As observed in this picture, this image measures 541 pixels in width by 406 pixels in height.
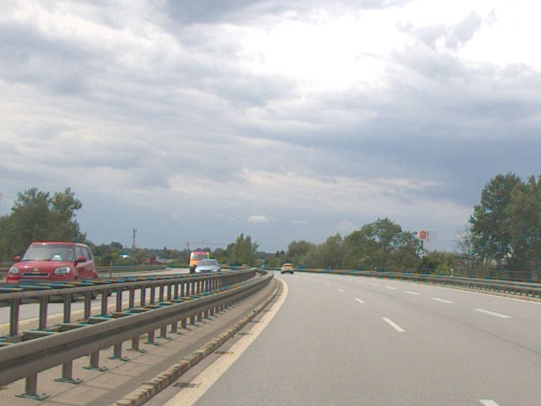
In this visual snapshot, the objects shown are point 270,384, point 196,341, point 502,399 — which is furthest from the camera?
point 196,341

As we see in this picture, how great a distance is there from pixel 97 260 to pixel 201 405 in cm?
1953

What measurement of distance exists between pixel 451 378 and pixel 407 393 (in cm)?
181

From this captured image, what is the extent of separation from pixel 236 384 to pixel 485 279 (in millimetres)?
46558

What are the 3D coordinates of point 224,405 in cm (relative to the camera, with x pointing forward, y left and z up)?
(1054, 49, -206)

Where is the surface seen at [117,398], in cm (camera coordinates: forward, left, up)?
(1021, 156, -191)

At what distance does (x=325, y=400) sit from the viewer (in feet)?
35.7

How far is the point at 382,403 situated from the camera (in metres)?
10.7

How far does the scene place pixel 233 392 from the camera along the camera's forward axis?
11.7m

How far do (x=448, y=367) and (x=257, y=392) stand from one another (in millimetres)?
3830

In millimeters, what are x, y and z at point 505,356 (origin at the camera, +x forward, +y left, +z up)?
(16054, -3896, -2415)

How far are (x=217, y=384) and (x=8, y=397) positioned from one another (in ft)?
11.6

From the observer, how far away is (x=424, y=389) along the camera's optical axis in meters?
11.8

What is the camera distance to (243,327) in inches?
927

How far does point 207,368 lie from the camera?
14.3m

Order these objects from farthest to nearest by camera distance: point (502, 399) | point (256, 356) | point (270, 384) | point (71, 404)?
point (256, 356)
point (270, 384)
point (502, 399)
point (71, 404)

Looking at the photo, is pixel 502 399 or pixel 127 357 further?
pixel 127 357

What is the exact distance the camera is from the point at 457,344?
60.1 feet

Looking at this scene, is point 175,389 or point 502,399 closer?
point 502,399

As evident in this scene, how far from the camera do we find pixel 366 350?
17362 millimetres

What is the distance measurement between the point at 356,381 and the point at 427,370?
157 centimetres

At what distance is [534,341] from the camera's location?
18922 millimetres

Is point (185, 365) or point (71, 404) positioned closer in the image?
point (71, 404)
